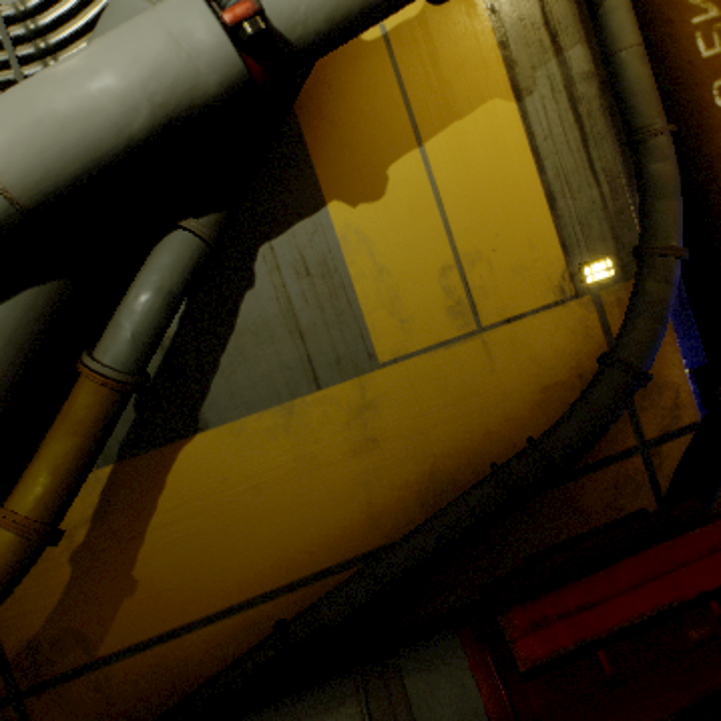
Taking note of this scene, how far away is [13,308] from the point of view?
300 centimetres

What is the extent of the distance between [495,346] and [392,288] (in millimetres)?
733

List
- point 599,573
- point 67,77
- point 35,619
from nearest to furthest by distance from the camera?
point 67,77
point 599,573
point 35,619

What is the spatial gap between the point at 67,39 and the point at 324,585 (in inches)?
135

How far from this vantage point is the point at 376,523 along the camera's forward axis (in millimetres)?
4022

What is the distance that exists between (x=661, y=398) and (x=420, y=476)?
5.36 feet

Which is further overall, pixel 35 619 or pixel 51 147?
pixel 35 619

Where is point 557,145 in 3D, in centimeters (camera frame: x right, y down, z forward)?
(123, -134, 379)

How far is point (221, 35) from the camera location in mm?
2437

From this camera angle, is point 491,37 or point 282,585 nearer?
point 491,37

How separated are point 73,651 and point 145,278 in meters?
2.26

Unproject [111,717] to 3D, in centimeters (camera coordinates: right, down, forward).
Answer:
(-139, 199, 405)

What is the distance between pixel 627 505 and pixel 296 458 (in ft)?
6.96

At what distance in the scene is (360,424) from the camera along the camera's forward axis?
393 cm

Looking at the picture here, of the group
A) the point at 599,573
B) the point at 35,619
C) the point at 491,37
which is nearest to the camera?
the point at 599,573

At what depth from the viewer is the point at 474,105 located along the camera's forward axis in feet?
12.2

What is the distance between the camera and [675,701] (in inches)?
108

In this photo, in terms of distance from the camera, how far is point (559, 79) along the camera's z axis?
12.3ft

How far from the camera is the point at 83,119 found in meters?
2.45

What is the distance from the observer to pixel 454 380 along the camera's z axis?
12.9 ft

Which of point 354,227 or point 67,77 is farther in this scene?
point 354,227

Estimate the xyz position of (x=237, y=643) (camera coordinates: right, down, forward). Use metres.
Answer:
(-0.69, 1.62, 4.05)

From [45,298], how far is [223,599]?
79.8 inches
